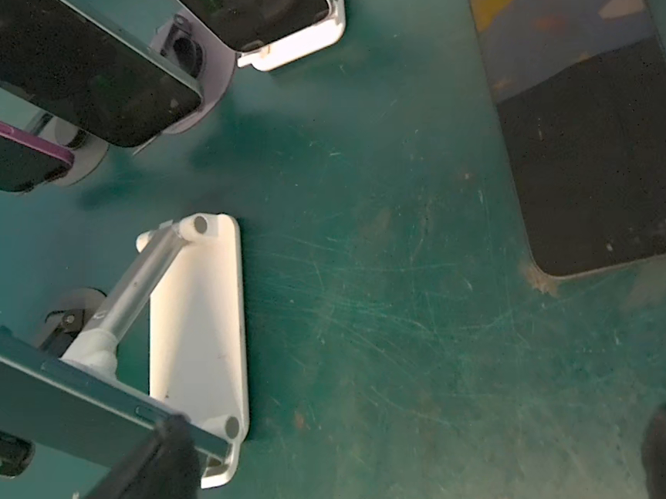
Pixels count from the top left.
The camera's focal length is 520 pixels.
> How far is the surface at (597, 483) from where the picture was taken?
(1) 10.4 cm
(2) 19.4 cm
(2)
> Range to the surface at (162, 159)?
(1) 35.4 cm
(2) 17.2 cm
(1)
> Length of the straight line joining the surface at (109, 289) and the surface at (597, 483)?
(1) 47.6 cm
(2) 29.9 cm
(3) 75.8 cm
(2)
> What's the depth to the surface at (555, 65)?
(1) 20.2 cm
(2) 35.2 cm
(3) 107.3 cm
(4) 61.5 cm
(1)
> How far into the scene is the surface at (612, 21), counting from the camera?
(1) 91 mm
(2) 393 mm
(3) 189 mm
(3)
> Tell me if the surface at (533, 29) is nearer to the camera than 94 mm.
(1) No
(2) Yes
(1)
